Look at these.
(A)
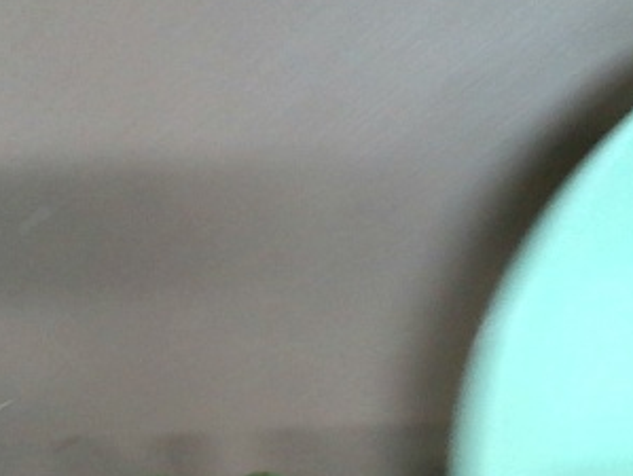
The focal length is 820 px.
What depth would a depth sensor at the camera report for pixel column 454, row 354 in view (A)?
0.186 metres
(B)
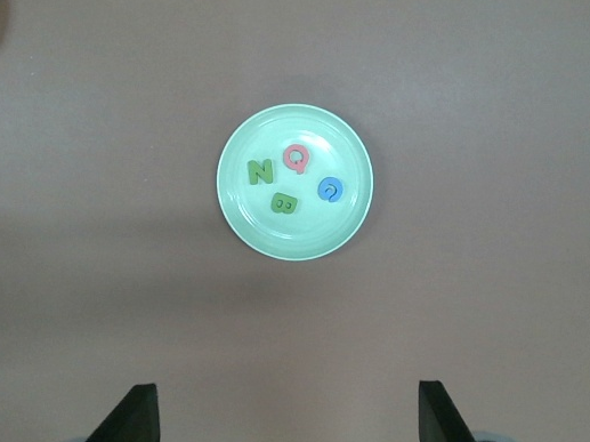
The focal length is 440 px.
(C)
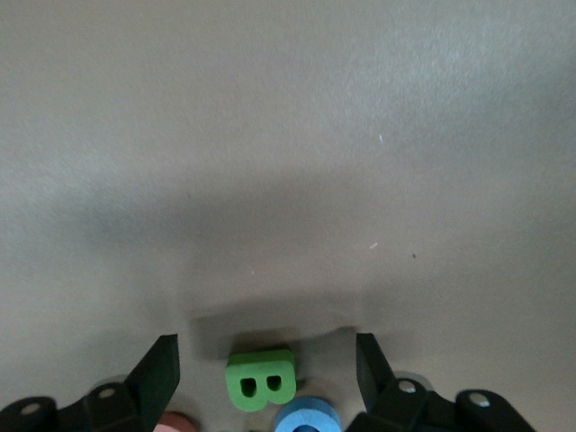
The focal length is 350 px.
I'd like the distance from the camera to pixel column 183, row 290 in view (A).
0.180 metres
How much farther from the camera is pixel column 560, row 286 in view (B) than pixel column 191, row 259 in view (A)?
0.405 metres
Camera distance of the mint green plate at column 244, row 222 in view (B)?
0.583 metres
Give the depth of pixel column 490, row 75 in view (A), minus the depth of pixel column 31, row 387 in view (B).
-0.475 metres
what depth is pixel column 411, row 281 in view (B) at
0.597 metres
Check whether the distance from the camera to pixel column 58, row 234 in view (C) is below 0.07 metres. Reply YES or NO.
NO
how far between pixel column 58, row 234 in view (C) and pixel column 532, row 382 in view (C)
0.224 metres
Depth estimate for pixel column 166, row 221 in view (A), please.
0.178 metres
